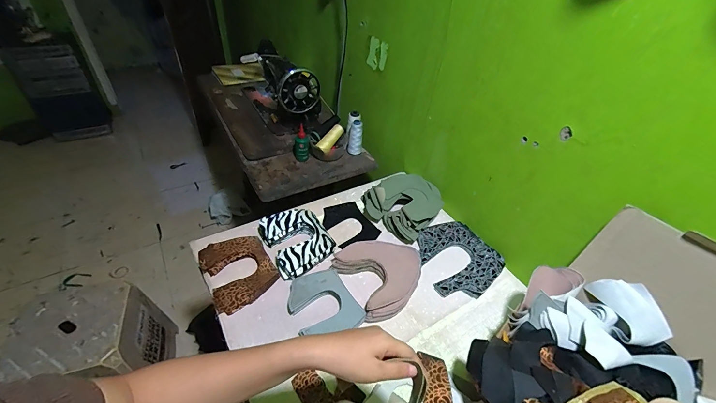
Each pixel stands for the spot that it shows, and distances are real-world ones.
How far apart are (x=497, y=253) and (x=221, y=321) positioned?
0.611 metres

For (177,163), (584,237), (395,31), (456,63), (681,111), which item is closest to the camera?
(681,111)

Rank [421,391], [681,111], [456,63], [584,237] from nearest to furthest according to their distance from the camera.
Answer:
[421,391]
[681,111]
[584,237]
[456,63]

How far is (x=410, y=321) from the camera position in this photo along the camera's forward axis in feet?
2.043

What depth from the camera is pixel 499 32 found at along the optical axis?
588 millimetres

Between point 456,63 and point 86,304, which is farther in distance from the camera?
point 86,304

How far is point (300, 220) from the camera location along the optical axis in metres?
0.737

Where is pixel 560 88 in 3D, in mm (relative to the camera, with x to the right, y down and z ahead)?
(340, -190, 527)

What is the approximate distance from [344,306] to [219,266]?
279mm

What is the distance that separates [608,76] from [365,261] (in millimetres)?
526

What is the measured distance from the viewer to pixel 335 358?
1.081ft

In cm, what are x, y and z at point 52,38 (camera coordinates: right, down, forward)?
(-174.4, -92.8, 179.2)

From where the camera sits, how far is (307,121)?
40.39 inches

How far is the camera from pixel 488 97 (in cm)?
64.8

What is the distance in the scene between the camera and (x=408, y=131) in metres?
0.890

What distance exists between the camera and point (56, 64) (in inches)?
72.40

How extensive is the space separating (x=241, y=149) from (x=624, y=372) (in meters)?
0.968

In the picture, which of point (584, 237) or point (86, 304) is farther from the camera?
point (86, 304)

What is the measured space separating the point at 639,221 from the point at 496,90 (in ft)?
1.088

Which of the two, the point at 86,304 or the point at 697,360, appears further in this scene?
the point at 86,304

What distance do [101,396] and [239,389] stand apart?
0.380ft

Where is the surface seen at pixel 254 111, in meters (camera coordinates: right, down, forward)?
(-0.368, -0.320, 1.112)

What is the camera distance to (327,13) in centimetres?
105.5
